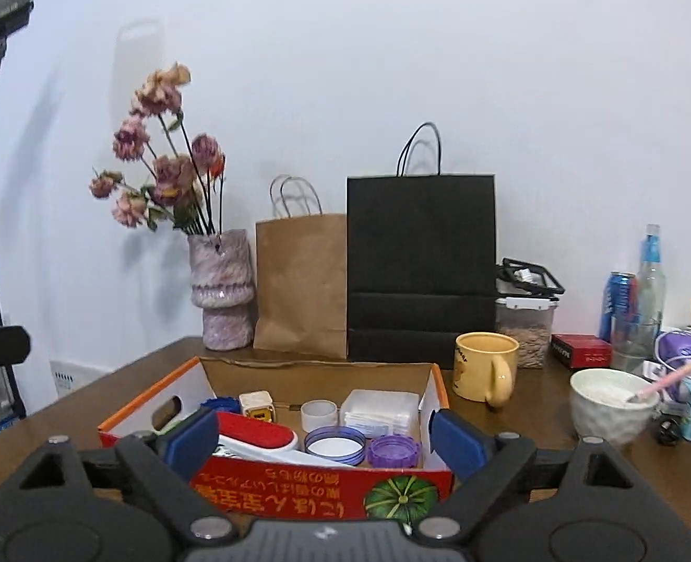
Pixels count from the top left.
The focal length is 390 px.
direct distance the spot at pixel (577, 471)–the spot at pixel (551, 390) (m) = 0.530
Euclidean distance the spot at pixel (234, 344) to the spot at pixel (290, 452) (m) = 0.442
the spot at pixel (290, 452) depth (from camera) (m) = 0.357
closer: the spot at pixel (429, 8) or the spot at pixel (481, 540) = spot at pixel (481, 540)
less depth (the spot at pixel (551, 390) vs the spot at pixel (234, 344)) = spot at pixel (551, 390)
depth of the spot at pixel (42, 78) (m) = 0.960
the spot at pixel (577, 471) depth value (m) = 0.066
